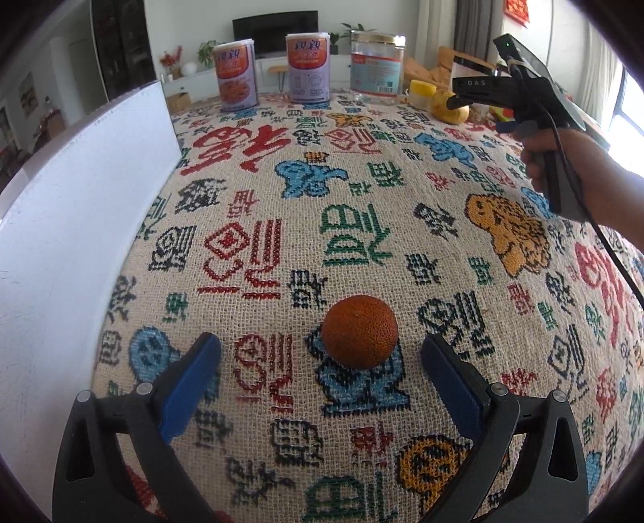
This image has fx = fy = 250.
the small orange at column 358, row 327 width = 31 millimeters
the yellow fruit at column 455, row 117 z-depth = 282 millimeters
